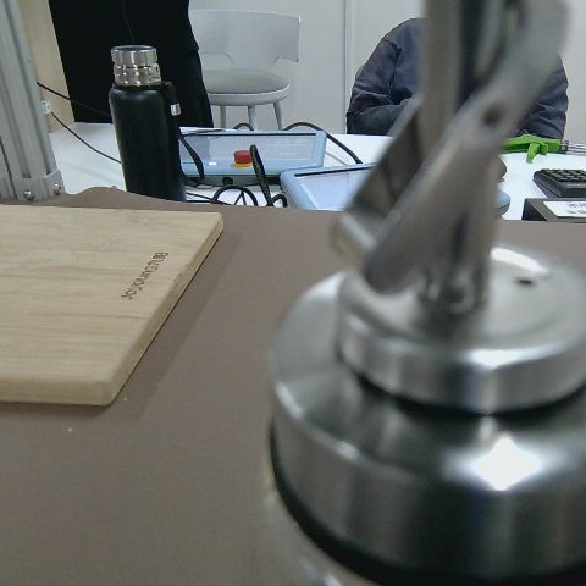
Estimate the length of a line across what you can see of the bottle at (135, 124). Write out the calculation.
True span ≈ 7.2 cm
Endpoints: (113, 126), (176, 121)
Span in pixels = √((176 − 113)² + (126 − 121)²) = 63 px
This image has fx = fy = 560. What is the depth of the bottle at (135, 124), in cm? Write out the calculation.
Depth = focal length × true span / span in pixels = 560 × 7.2 / 63 = 64.0 cm
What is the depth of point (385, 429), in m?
0.138
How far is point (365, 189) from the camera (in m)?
0.144
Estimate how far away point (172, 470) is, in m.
0.270
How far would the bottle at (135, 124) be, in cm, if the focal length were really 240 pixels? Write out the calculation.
Depth = focal length × true span / span in pixels = 240 × 7.2 / 63 = 27.4 cm
